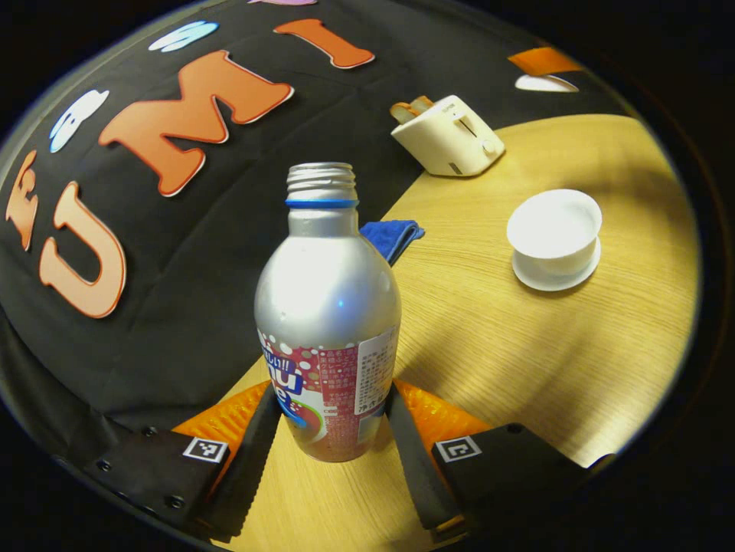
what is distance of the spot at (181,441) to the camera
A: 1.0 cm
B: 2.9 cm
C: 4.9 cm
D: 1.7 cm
C
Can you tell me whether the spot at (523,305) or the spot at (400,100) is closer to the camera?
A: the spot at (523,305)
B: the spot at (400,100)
A
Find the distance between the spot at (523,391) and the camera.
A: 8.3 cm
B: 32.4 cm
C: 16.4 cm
C
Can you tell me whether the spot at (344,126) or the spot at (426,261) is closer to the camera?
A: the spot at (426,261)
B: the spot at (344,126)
A
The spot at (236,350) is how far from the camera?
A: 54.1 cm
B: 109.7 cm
A
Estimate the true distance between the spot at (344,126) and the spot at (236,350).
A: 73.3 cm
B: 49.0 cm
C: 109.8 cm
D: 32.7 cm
A
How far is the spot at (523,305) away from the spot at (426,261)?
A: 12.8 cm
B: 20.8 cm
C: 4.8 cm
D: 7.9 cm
B
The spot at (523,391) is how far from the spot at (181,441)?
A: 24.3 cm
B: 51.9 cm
A
